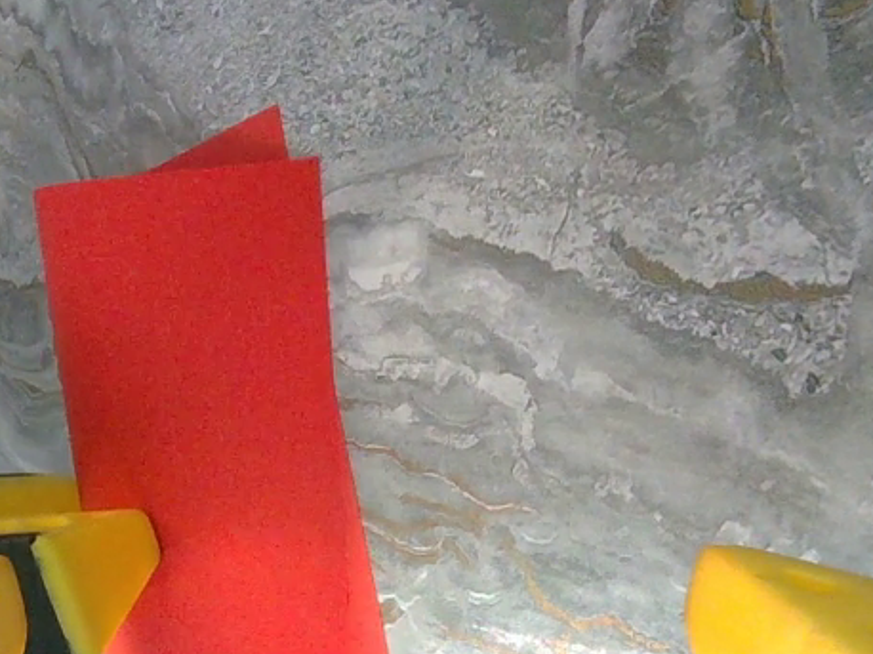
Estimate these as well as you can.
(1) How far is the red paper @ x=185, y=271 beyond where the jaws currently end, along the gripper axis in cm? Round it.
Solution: about 13 cm
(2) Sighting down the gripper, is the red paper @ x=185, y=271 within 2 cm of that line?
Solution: no
